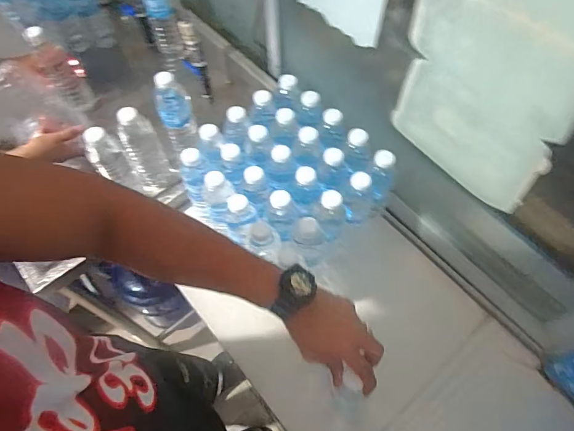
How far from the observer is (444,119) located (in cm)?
59.8

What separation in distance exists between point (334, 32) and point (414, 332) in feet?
2.01

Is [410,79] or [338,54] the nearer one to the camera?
[410,79]

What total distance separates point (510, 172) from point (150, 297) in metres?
1.10

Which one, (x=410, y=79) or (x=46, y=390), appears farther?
(x=410, y=79)

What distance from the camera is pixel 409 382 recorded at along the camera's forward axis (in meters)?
0.72

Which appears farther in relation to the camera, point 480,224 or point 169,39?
point 169,39

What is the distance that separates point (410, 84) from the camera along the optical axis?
2.003 ft

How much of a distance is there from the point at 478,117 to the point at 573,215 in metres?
0.46

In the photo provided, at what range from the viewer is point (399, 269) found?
800 millimetres

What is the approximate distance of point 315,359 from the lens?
522 millimetres

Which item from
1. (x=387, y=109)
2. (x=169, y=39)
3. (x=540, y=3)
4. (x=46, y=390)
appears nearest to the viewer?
(x=46, y=390)

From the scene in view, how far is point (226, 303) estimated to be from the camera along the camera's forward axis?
4.686 feet

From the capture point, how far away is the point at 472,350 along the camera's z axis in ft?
2.44

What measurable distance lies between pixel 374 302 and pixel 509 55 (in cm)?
47.8

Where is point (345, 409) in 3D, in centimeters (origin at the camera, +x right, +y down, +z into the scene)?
(10.0, 33.1, 69.6)

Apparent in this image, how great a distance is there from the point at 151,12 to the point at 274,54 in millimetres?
332

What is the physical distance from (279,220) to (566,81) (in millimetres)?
451

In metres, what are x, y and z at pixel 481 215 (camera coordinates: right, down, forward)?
(0.405, -0.001, 0.849)

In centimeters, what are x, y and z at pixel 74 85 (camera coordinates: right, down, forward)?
(-46.9, -28.7, 90.4)

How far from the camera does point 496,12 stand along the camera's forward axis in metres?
0.46

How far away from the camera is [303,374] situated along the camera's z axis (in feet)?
2.38

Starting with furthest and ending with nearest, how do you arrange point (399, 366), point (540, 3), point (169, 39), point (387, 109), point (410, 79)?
point (169, 39) → point (387, 109) → point (399, 366) → point (410, 79) → point (540, 3)
